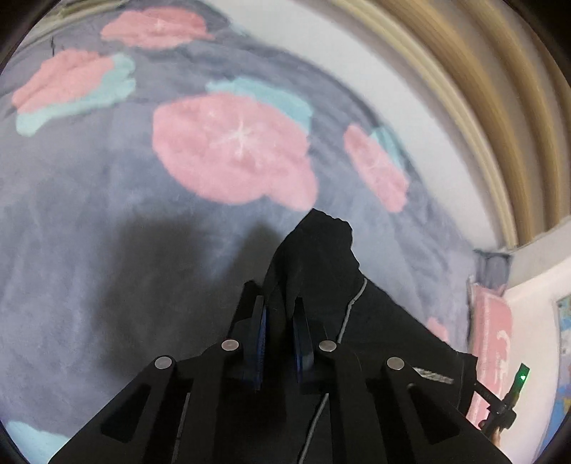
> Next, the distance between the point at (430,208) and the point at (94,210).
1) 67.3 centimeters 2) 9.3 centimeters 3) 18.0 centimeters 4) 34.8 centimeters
1
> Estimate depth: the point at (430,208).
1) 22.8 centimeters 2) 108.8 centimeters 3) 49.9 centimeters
3
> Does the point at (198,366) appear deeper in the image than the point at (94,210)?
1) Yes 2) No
2
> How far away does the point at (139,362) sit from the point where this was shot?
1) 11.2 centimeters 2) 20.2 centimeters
1
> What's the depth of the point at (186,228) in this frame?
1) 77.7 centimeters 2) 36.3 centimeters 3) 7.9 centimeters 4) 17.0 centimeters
4
